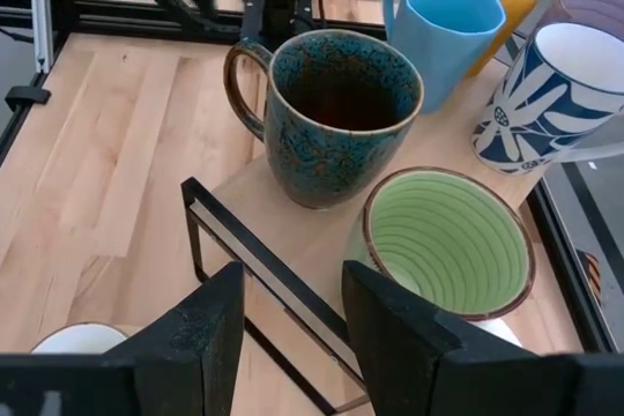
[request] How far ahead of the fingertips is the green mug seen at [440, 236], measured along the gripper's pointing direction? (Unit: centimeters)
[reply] 11.5 cm forward.
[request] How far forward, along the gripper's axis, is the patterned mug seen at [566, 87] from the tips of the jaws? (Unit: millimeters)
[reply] 183 mm in the pointing direction.
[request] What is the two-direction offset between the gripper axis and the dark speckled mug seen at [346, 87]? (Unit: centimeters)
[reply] Move 5.3 cm right and 4.4 cm up.
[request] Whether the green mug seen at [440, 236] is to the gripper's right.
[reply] Yes.
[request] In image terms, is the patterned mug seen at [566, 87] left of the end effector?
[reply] No.
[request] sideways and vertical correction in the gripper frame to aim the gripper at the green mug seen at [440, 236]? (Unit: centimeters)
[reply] The gripper should go 10.1 cm right and 4.1 cm down.
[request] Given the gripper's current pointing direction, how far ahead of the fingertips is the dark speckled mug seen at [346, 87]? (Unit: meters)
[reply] It's 0.198 m.
